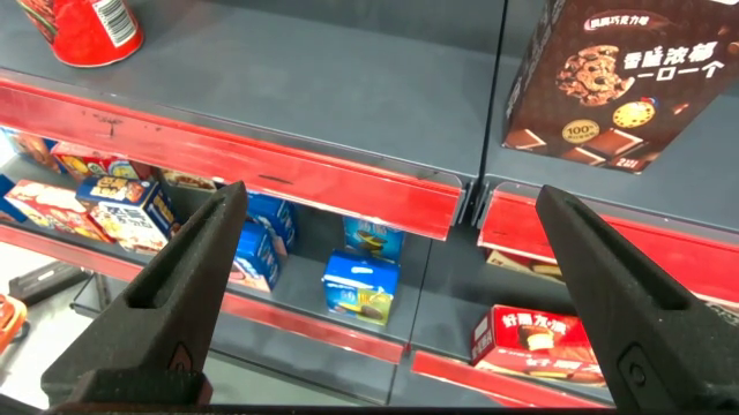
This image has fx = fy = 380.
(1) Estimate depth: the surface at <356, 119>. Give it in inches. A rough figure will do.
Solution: 10
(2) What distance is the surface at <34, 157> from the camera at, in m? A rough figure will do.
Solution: 0.66
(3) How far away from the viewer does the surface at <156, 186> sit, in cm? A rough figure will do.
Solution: 54
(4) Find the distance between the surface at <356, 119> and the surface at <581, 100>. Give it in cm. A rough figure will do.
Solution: 14
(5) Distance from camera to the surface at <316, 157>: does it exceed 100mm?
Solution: yes
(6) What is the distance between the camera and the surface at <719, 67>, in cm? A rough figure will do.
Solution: 17
